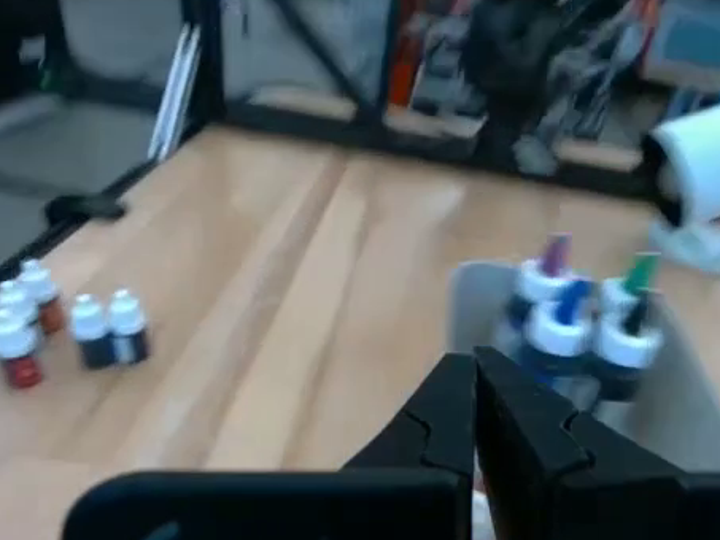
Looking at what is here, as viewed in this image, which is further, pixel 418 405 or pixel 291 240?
pixel 291 240

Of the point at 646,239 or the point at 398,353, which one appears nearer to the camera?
the point at 398,353

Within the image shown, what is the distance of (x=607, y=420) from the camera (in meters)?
0.266

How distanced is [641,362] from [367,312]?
0.203m

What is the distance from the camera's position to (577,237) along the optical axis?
0.526 m

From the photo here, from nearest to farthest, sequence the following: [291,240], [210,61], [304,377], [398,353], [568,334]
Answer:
[568,334] → [304,377] → [398,353] → [291,240] → [210,61]

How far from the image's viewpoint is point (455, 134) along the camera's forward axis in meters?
0.674

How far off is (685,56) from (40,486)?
7.510 ft

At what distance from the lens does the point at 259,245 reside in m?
0.458

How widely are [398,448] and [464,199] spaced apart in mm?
530

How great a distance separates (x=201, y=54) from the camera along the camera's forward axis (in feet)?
2.006

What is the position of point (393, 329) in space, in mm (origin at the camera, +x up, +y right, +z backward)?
(-44, 26, -383)

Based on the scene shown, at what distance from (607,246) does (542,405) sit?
1.649 feet

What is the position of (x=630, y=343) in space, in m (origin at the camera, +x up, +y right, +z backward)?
(-0.037, 0.135, -0.242)

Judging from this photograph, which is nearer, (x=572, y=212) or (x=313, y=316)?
(x=313, y=316)

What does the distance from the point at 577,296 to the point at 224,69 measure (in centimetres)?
53.9

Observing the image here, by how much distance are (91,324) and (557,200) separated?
49.1 centimetres

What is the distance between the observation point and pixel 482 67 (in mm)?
423

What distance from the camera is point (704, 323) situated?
0.422m

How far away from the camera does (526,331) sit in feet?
0.884

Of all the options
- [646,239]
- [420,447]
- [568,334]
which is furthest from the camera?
[646,239]

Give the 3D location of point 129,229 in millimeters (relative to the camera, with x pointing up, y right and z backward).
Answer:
(34, -191, -460)

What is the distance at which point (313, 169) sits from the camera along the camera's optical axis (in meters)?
0.591
